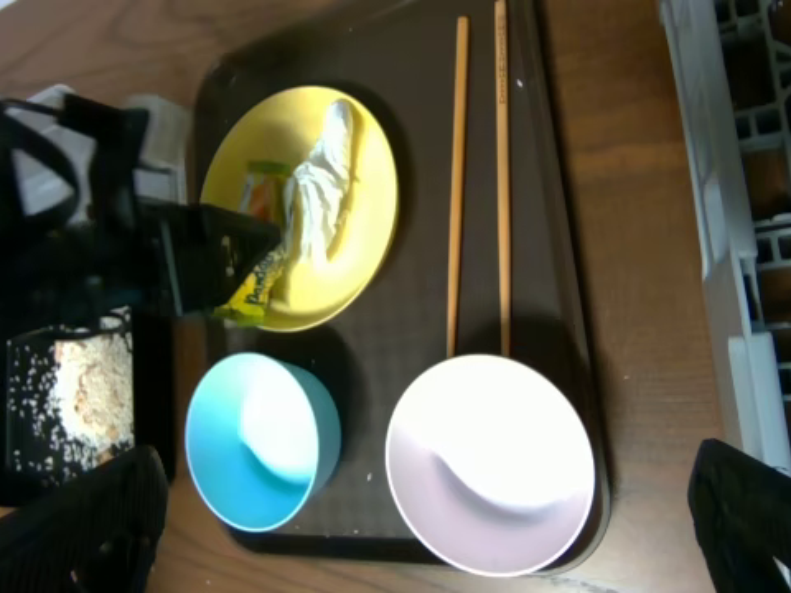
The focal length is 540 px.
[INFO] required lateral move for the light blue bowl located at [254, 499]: Left.
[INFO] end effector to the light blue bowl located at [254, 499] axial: 219 millimeters.
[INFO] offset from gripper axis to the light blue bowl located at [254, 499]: 120 millimeters left, 227 millimeters down.
